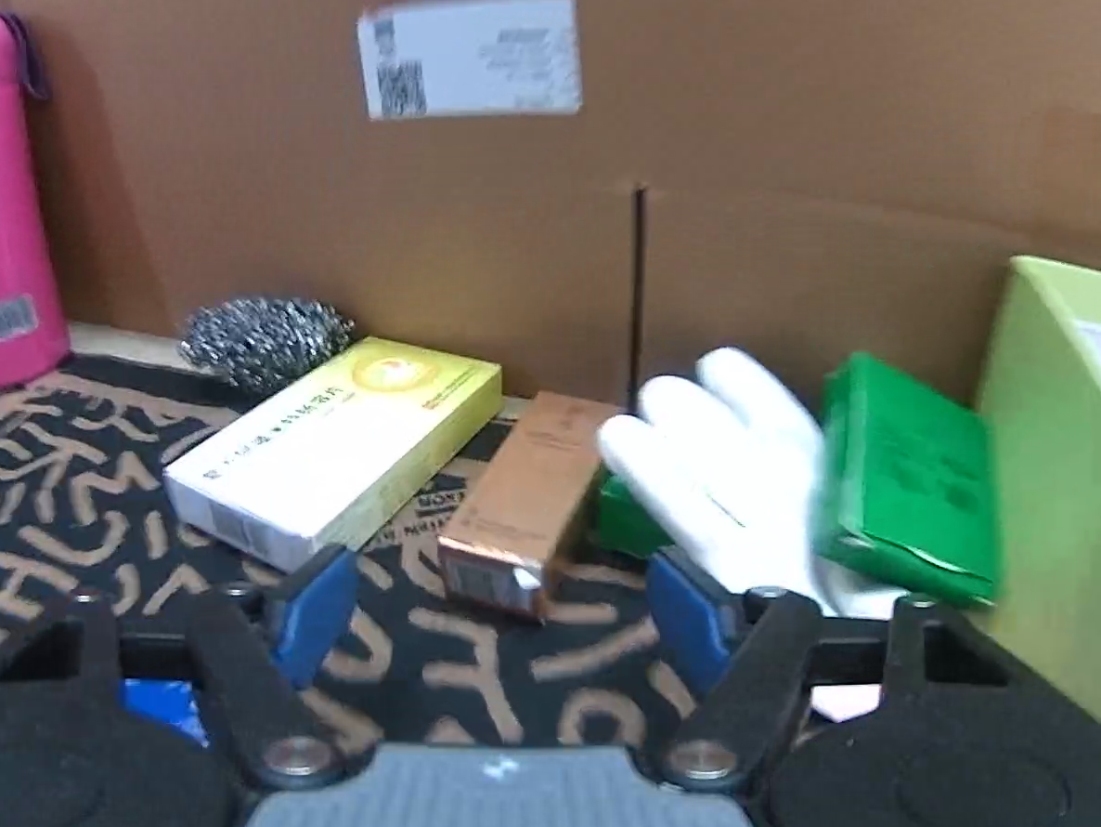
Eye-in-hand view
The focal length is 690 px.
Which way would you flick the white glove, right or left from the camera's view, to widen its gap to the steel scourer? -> right
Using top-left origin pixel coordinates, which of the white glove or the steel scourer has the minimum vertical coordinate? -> the steel scourer
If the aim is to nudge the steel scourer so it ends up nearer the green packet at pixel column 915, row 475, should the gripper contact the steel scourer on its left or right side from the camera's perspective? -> left
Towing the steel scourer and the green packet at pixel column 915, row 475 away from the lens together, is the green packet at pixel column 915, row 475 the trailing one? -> yes
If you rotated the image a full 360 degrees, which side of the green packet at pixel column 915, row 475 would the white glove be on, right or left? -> left
